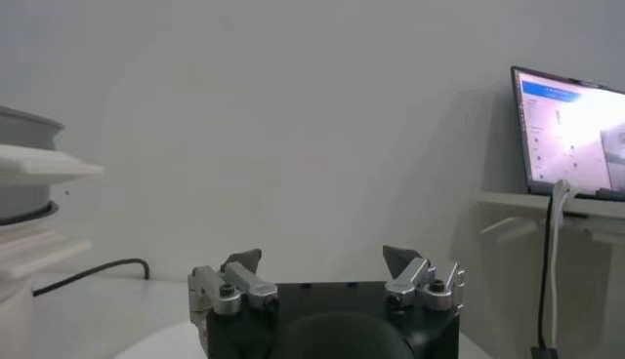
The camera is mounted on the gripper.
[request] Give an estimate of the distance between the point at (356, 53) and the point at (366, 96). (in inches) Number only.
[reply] 3.0
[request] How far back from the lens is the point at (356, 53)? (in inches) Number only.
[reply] 22.2
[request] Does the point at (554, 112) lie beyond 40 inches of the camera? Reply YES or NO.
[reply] NO
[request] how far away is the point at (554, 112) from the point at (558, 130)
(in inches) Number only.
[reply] 1.4
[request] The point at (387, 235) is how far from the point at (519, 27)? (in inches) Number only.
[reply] 18.8
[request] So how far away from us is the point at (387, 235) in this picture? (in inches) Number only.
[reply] 22.9
